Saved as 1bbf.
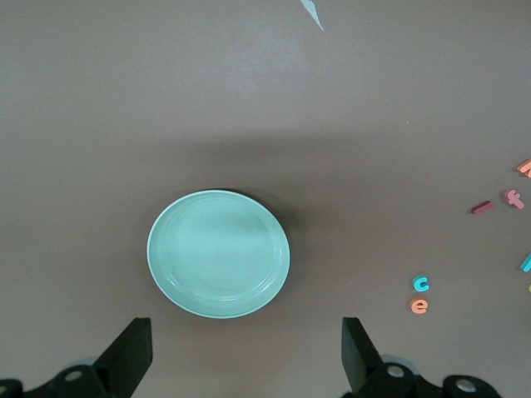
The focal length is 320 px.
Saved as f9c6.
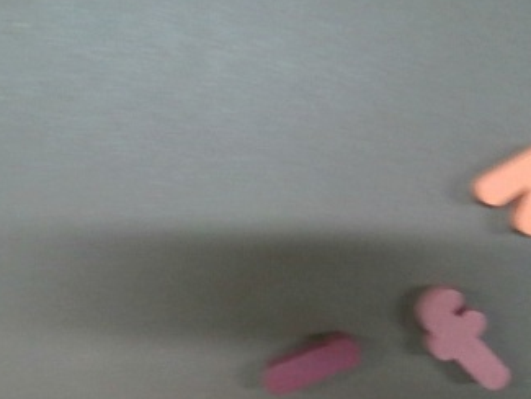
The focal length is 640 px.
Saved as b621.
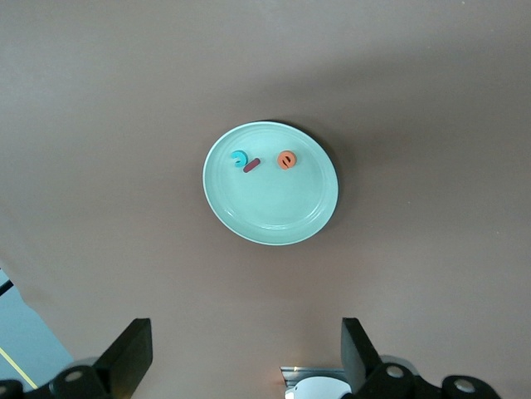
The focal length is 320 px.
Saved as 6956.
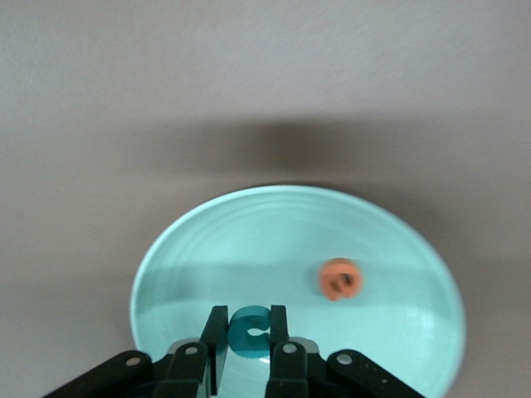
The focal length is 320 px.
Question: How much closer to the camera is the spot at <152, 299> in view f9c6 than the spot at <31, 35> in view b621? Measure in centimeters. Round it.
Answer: 26 centimeters.

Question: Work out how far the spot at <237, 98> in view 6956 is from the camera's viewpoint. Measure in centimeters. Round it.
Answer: 18 centimeters.

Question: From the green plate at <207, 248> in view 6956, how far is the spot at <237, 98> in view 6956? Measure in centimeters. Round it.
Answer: 9 centimeters.

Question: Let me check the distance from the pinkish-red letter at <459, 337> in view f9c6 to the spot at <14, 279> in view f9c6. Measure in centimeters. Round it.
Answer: 13 centimeters.

